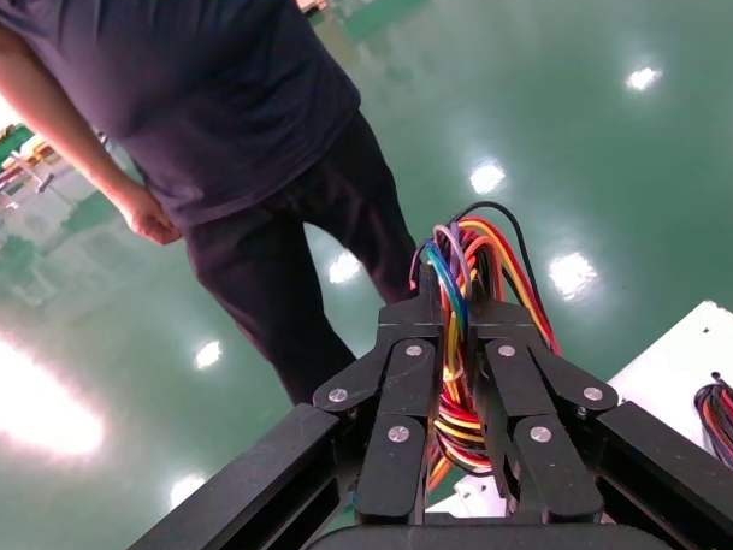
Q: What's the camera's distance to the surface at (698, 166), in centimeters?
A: 148.1
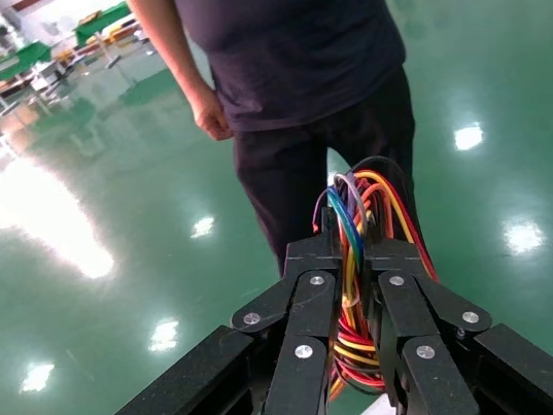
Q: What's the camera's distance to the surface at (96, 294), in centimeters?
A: 218.4
